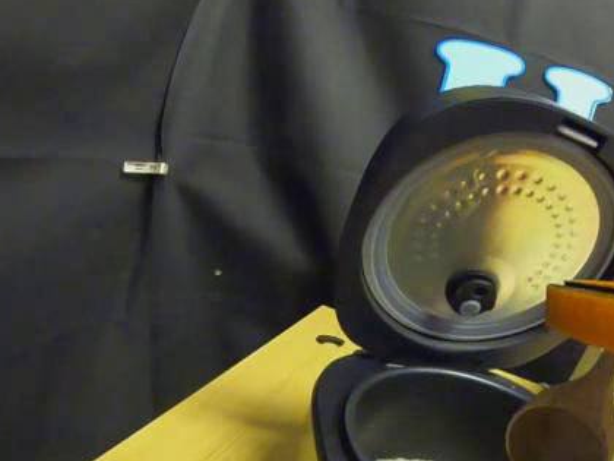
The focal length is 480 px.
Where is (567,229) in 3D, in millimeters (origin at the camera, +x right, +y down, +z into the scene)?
(201, -12, 325)

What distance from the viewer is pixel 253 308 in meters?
0.964

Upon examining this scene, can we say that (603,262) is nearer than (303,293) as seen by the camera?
Yes

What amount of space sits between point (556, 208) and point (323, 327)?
22.90 inches

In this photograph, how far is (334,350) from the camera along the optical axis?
734 millimetres

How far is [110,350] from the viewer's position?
35.83 inches

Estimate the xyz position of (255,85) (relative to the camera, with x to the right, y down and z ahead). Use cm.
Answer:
(-10.6, -35.0, 93.6)

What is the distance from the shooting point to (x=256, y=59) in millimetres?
932

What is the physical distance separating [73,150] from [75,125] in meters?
0.051

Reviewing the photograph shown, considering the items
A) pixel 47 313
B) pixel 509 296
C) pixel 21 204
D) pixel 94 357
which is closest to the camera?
pixel 509 296

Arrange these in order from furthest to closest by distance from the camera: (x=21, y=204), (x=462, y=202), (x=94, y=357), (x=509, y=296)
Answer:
(x=94, y=357) → (x=21, y=204) → (x=509, y=296) → (x=462, y=202)

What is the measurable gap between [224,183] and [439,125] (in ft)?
2.360

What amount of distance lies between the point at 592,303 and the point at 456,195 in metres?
0.138

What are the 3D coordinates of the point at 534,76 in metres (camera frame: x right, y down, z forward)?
(0.419, -0.362, 0.782)

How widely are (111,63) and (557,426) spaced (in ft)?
2.918

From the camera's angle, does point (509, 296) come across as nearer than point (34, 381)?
Yes

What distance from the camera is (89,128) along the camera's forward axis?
2.514 ft

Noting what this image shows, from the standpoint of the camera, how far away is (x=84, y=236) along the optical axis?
2.651 ft

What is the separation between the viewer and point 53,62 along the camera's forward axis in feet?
2.133

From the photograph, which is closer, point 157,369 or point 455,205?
point 455,205

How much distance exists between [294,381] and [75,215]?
1.703ft

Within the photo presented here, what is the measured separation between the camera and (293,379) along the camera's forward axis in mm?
605

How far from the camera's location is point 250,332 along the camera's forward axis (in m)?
0.971
